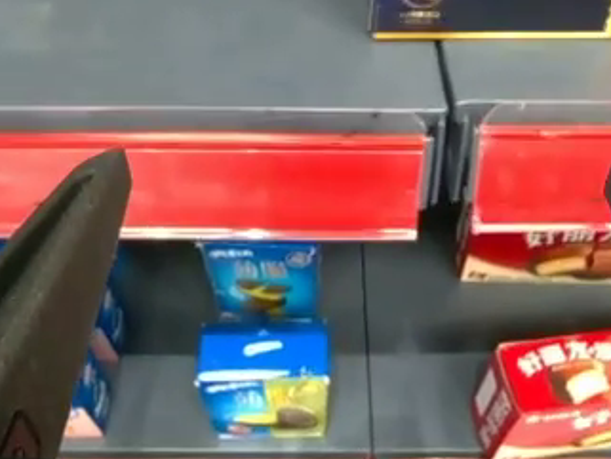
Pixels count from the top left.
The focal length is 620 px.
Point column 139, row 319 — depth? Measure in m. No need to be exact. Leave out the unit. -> 0.63
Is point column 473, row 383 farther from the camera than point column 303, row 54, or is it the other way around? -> point column 473, row 383
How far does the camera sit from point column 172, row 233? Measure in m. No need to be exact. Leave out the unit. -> 0.24
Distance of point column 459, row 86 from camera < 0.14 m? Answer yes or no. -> no
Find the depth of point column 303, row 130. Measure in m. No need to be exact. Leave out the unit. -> 0.22
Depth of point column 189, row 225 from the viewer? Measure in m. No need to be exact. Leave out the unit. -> 0.24
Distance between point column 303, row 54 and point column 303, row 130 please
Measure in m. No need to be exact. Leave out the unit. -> 0.04
